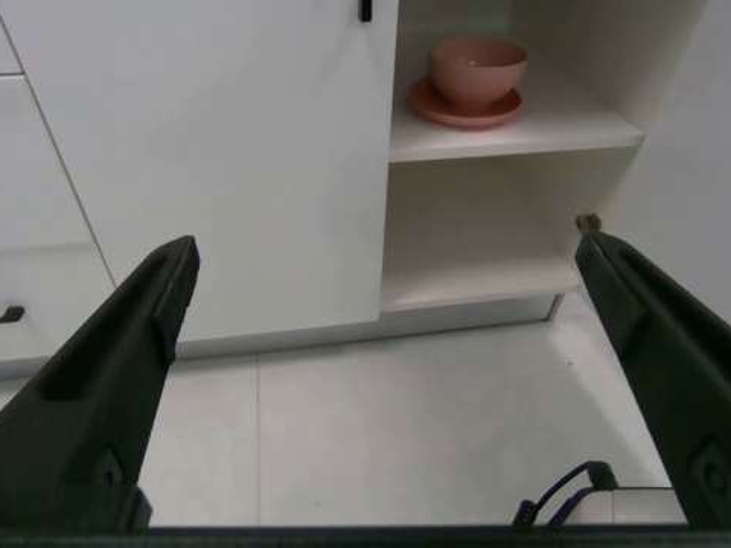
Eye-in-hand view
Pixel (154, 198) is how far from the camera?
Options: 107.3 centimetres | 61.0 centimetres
61.0 centimetres
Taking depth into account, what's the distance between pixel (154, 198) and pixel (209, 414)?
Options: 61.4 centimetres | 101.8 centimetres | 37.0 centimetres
37.0 centimetres
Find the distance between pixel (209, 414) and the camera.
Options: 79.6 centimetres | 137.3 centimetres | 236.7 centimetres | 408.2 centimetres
79.6 centimetres
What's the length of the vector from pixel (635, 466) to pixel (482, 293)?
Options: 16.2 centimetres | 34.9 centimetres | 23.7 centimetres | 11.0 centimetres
34.9 centimetres
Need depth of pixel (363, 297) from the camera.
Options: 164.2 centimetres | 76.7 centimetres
76.7 centimetres
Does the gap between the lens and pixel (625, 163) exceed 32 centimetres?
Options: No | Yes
Yes
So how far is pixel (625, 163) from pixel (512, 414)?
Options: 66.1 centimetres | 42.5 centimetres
42.5 centimetres
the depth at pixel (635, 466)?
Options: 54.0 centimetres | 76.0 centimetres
76.0 centimetres
